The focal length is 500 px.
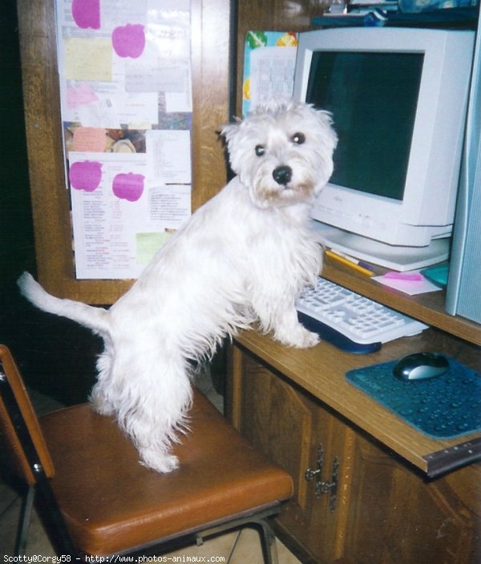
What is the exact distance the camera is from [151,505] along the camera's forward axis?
3.92 feet

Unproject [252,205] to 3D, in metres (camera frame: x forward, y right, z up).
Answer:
(1.38, 0.03, 0.21)

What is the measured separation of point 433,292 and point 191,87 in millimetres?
998

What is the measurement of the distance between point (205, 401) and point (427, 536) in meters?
0.74

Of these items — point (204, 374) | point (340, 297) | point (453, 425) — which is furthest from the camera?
point (204, 374)

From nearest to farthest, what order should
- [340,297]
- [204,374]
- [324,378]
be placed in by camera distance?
[324,378]
[340,297]
[204,374]

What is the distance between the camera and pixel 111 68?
1.58 meters

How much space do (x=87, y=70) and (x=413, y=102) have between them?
0.99 metres

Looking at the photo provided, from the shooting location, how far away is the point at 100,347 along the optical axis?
93.4 inches

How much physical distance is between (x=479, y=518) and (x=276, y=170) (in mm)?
948

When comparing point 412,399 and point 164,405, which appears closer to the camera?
point 412,399

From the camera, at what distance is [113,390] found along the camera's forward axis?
1.38 meters

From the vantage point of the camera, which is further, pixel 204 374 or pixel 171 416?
pixel 204 374

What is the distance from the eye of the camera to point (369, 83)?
1396mm

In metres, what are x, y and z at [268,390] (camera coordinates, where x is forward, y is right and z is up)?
(1.77, 0.10, -0.38)

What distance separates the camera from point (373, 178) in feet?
4.63

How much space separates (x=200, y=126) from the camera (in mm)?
1683

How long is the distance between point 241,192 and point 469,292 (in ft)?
2.12

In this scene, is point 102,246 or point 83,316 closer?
point 83,316

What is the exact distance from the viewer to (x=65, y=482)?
1288 millimetres

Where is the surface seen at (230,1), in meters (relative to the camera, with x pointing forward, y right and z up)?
(1.62, -0.03, 0.91)

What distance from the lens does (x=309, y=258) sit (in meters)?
1.45

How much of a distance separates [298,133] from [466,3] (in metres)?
0.52
